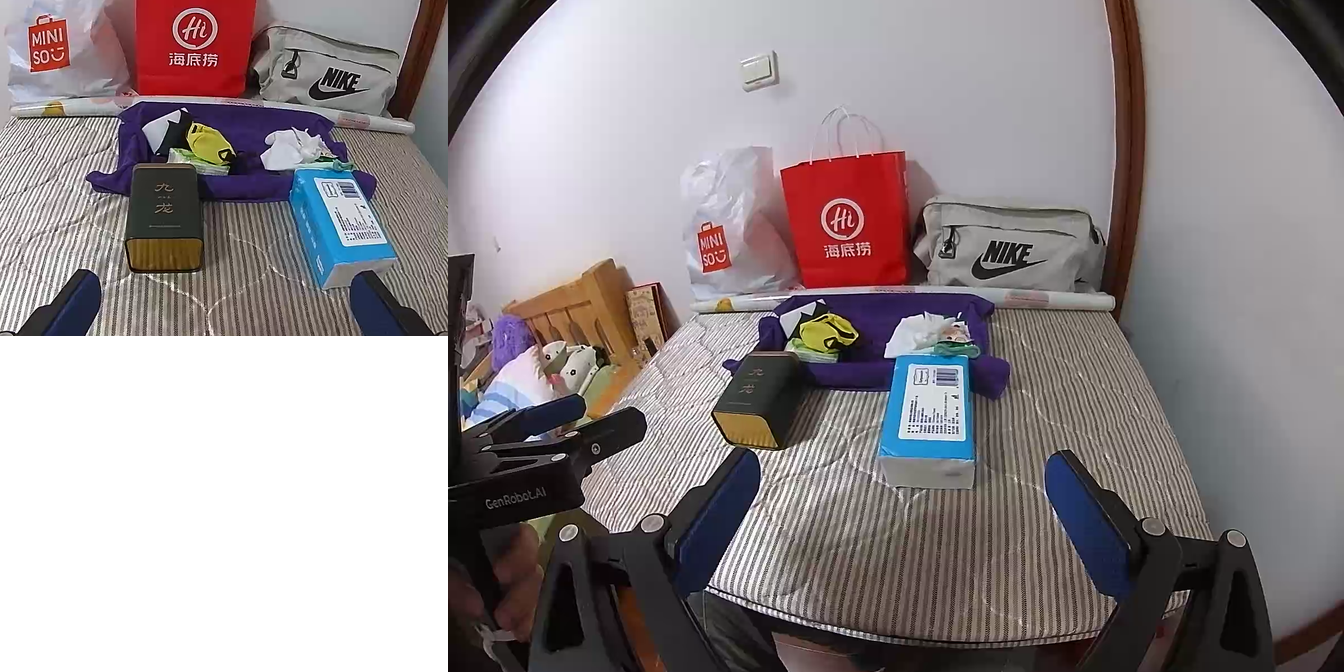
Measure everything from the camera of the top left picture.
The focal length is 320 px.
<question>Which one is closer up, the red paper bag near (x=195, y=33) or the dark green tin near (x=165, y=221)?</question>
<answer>dark green tin</answer>
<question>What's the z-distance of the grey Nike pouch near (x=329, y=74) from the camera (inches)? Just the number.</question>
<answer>24.1</answer>
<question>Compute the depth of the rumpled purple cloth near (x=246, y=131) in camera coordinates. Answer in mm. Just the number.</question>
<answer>576</answer>
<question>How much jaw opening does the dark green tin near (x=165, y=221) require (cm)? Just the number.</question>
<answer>8.0</answer>
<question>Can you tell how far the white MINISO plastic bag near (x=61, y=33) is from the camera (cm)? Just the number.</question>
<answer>45.9</answer>
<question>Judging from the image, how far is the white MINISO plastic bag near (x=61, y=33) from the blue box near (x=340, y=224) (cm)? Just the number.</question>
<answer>53.7</answer>
